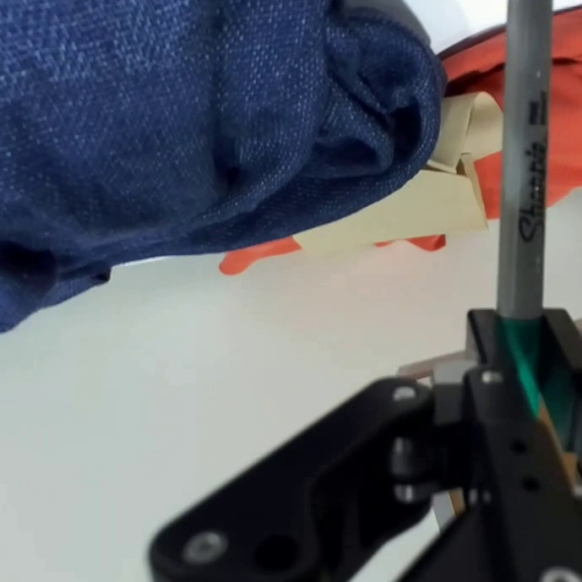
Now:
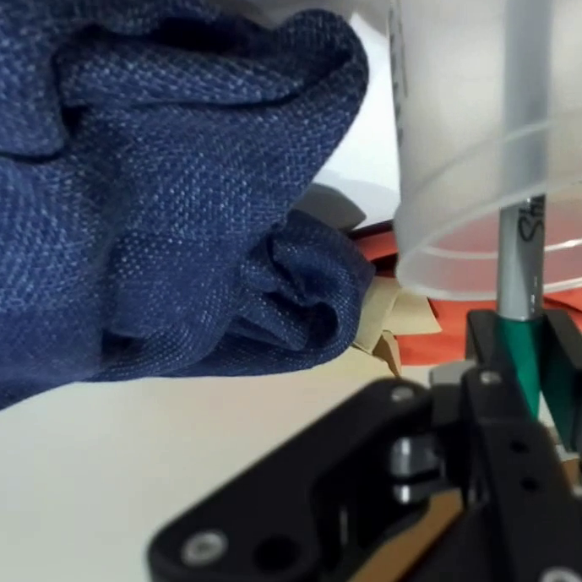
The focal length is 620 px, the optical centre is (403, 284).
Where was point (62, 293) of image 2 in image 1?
[178, 45]
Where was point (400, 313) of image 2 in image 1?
[476, 130]
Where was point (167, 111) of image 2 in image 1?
out of view
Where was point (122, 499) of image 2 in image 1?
[241, 403]
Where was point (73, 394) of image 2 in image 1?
[184, 313]
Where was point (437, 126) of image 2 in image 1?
out of view
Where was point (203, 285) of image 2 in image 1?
[295, 46]
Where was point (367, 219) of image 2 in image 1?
[431, 42]
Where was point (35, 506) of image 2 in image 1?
[166, 415]
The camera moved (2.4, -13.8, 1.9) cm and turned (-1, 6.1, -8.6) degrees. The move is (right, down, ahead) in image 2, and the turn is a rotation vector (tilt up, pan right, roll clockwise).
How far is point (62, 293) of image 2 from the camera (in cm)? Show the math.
In image 1: (178, 45)
Lens distortion: small
With the camera's turn undone = (178, 45) rotated by (1, -6.1, 8.6) degrees = (140, -16)
Disparity in y = -16 - 293 = -309 px
Pixels from centre = -16 - 284 = -300 px
Depth = (focal length × move down - pixels from centre × move ahead) / disparity = (620 × (-13.8) - (-300) × 1.9) / (-309) = (-8556 - (-570)) / (-309) = -7986 / (-309) = 25.8 cm
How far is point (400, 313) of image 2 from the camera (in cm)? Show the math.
In image 1: (476, 130)
Lens distortion: small
With the camera's turn undone = (476, 130) rotated by (1, -6.1, 8.6) degrees = (433, 128)
Disparity in y = 128 - 313 = -185 px
Pixels from centre = 128 - 284 = -156 px
Depth = (focal length × move down - pixels from centre × move ahead) / disparity = (620 × (-13.8) - (-156) × 1.9) / (-185) = (-8556 - (-296.4)) / (-185) = -8259.6 / (-185) = 44.6 cm
